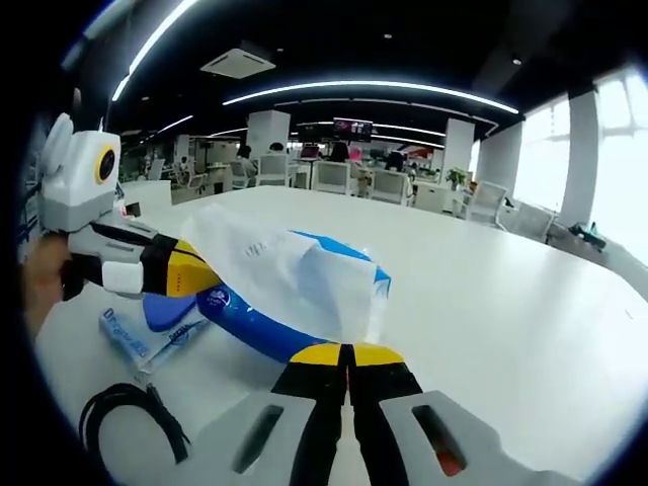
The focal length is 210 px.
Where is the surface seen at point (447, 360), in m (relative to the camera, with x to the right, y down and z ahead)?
(0.103, 0.114, 0.172)

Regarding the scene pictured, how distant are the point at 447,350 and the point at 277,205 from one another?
662 millimetres

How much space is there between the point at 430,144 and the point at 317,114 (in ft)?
9.781

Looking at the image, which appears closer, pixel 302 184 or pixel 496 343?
pixel 496 343

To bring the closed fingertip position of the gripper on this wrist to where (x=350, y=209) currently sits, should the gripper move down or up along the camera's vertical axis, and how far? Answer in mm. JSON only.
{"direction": "up", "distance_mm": 184}

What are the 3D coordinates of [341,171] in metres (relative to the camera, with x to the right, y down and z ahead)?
(-0.010, -0.927, 2.551)

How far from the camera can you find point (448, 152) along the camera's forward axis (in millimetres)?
4030

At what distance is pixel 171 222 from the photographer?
46.1 cm

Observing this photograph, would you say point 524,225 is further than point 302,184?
No

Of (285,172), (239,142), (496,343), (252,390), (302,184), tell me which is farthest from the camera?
(239,142)

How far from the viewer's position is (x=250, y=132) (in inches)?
175.93

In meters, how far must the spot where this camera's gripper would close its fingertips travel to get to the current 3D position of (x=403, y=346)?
0.093

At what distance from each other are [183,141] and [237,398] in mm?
6321

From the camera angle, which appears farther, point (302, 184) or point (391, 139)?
point (391, 139)

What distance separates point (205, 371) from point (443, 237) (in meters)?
0.580

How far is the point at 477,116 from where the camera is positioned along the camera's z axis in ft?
11.232

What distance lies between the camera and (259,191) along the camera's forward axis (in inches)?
36.52

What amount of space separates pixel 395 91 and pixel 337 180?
8.935ft

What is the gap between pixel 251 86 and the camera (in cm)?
318.6

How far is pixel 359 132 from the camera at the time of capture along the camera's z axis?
9.956 ft

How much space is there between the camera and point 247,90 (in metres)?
3.312

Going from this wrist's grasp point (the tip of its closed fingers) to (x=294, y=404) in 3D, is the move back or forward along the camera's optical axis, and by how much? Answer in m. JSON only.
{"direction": "back", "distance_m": 0.072}

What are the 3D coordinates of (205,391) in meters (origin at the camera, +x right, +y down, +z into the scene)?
(-0.111, 0.117, 0.115)

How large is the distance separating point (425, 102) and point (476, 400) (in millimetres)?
5075

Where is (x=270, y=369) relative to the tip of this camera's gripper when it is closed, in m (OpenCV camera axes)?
(-0.072, 0.049, 0.026)

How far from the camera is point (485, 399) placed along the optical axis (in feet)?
0.399

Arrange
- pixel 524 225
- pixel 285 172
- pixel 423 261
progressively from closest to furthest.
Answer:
pixel 423 261 → pixel 524 225 → pixel 285 172
